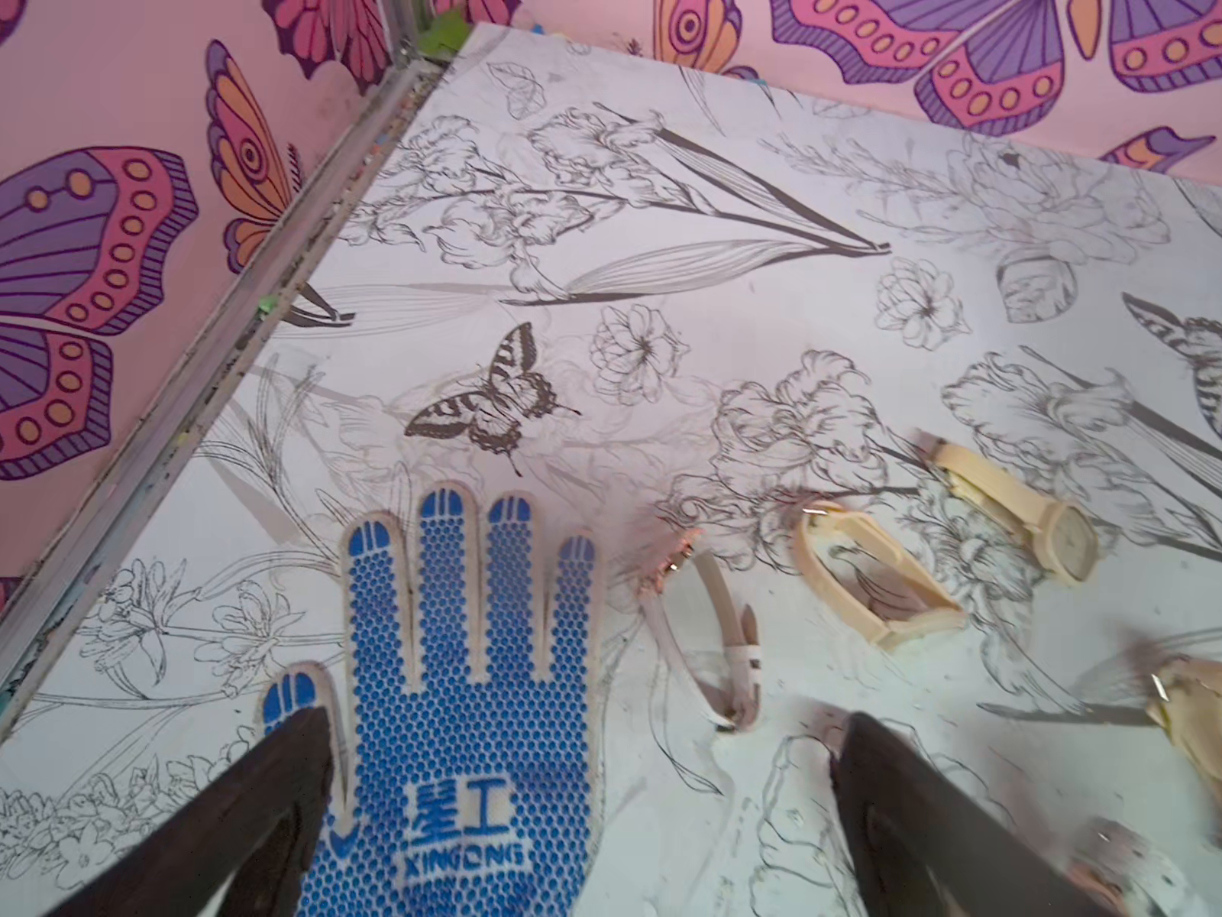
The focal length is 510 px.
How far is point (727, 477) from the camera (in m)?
0.264
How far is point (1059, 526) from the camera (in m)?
0.250
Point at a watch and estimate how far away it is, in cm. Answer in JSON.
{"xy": [1049, 523], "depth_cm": 24.7}
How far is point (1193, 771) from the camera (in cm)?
21.4
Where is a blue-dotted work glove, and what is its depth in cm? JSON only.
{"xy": [469, 838], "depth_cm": 19.5}
